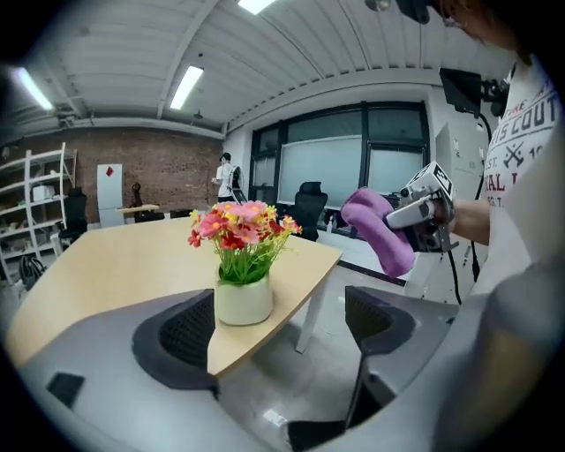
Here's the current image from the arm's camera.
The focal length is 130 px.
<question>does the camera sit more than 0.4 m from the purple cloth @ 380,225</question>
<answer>no</answer>
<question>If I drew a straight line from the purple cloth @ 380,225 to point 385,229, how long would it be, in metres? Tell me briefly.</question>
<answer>Somewhere around 0.010 m.</answer>
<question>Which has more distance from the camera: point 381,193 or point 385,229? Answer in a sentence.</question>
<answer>Point 381,193 is farther.</answer>
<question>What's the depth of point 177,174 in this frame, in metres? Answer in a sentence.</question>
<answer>It's about 2.905 m away.</answer>
